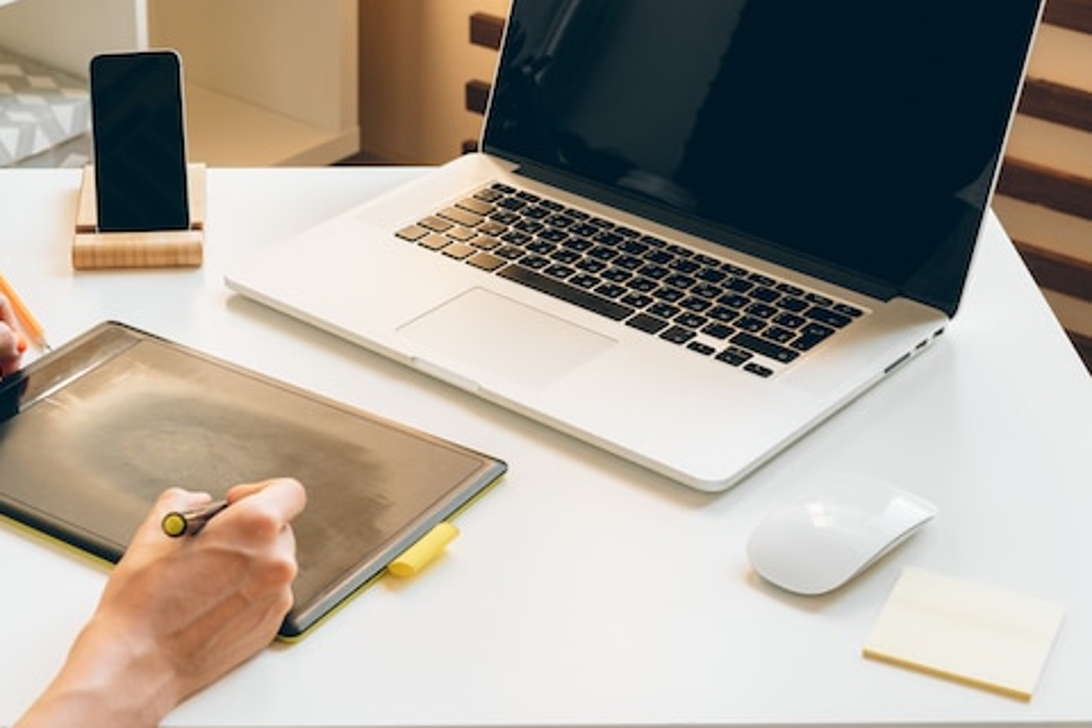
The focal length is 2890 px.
What's the camera's distance to the laptop keyboard?
155 cm.

Camera-to-yellow sticky note range?
131 cm.

What distance is there between the yellow sticky note at 965,633 and the graphics tablet at 196,442?
38 cm.

I need the length of the yellow sticky note.
8 cm.

